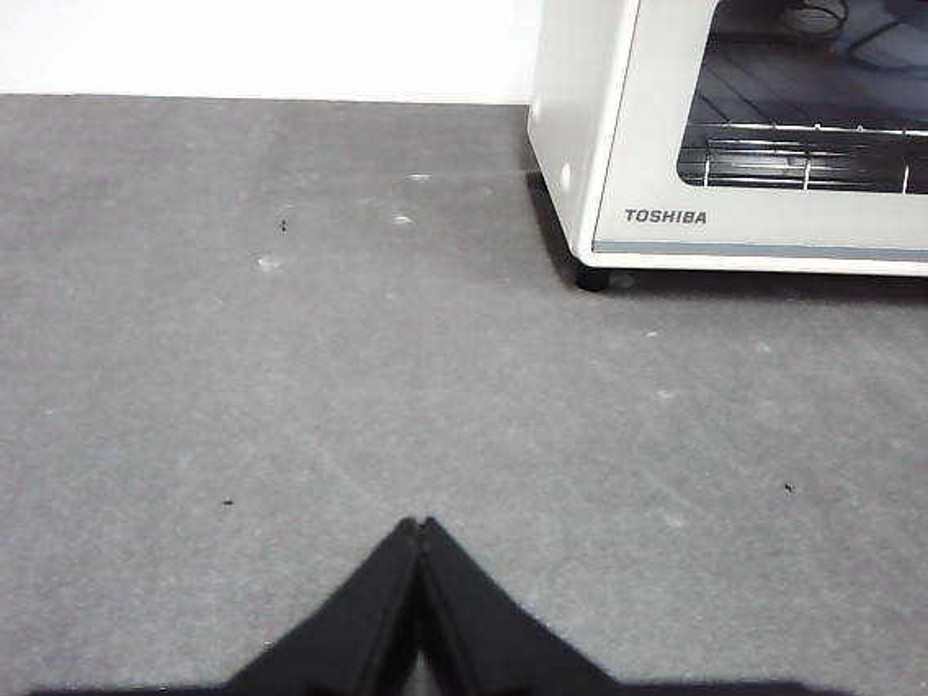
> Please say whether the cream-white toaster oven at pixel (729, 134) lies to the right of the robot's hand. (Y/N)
Y
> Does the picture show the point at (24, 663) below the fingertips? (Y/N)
Y
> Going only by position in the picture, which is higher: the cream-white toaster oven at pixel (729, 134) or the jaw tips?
the cream-white toaster oven at pixel (729, 134)
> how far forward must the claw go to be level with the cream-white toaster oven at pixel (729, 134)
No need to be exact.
10 in
